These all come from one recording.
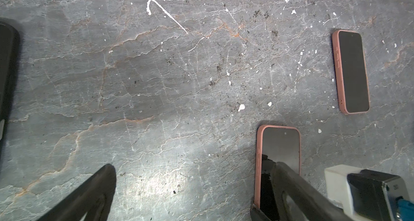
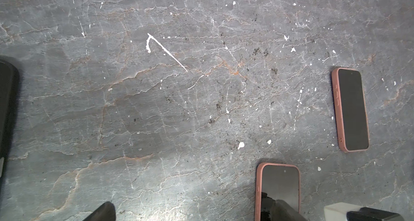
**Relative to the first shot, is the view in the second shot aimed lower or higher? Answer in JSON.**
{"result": "higher"}

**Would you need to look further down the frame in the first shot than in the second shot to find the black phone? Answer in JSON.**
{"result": "no"}

